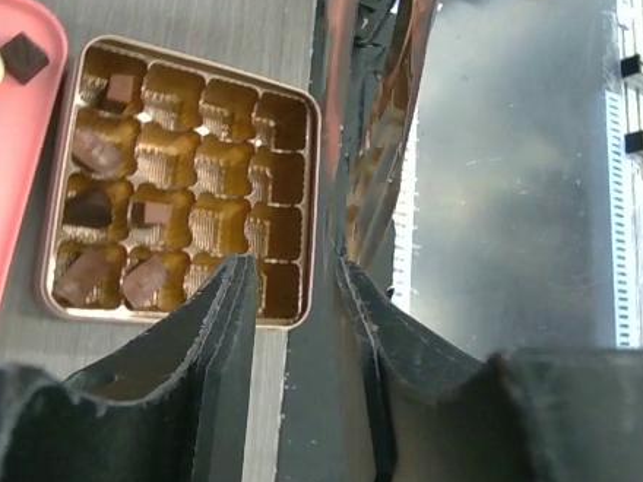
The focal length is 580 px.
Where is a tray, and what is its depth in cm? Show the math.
Location: (217, 142)
Edge pixels: (52, 175), (317, 190)
Apparent size = √((317 - 52)² + (190 - 175)²) = 265 px
Real size ≈ 18.9 cm
Depth = focal length · real size / apparent size = 580 · 18.9 / 265 = 41.4 cm
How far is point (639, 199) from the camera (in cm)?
78.7
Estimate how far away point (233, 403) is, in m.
0.103
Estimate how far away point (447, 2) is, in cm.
64.3
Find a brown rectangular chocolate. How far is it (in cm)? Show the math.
Location: (119, 95)
Edge pixels: (113, 113), (125, 75)
Apparent size = √((125 - 113)² + (113 - 75)²) = 40 px
Real size ≈ 2.7 cm
Depth = focal length · real size / apparent size = 580 · 2.7 / 40 = 39.1 cm
